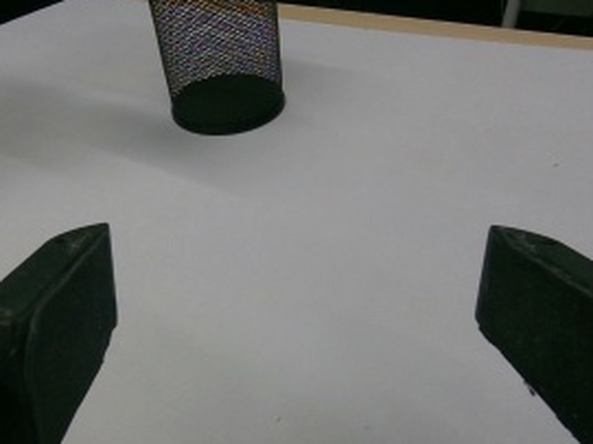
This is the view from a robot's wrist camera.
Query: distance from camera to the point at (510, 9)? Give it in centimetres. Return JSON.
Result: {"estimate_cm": 151.5}
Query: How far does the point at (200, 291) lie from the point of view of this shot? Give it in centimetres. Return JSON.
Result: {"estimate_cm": 21.6}
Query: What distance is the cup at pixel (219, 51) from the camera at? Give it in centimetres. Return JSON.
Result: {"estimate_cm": 28.1}
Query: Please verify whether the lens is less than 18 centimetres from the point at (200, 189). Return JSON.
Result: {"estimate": false}
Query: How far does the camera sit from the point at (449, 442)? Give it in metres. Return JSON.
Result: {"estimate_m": 0.164}
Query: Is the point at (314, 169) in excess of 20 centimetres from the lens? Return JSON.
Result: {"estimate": true}
